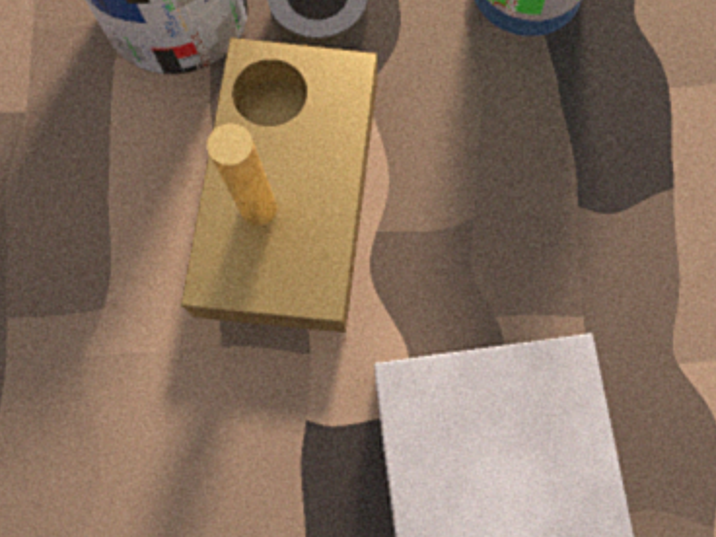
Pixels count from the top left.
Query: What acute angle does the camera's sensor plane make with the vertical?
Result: 74 degrees
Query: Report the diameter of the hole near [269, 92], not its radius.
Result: 3.6cm
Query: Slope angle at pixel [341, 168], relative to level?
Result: 0 degrees
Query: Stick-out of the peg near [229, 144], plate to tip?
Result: 6.9cm
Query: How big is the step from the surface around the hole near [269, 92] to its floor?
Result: 2.1cm
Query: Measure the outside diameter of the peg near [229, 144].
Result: 1.7cm
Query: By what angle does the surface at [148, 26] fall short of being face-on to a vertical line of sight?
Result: 90 degrees
